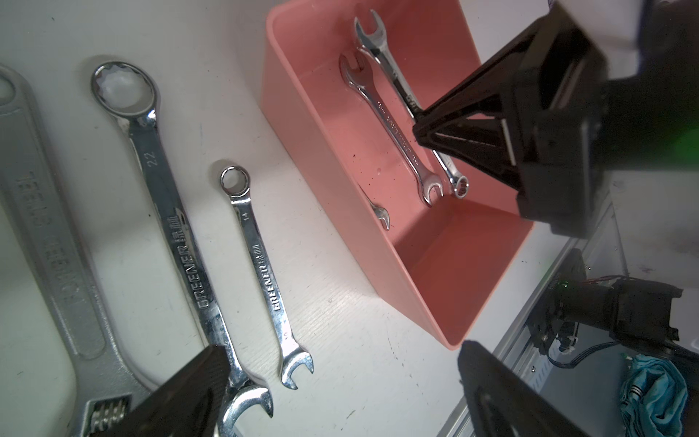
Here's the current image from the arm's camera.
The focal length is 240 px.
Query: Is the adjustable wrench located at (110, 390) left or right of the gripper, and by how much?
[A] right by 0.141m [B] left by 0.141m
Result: B
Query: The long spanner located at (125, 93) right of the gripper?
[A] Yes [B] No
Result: B
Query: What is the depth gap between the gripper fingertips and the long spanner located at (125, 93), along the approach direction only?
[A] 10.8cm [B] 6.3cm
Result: A
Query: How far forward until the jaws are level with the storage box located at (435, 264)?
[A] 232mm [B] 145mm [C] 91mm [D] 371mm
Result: B
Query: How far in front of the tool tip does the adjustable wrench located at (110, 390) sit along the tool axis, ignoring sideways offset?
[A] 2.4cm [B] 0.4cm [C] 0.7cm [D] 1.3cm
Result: A
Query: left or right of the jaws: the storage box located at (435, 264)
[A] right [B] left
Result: A
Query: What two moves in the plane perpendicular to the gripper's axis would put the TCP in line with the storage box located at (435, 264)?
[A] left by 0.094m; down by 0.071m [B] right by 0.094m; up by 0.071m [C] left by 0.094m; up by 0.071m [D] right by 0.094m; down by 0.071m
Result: D
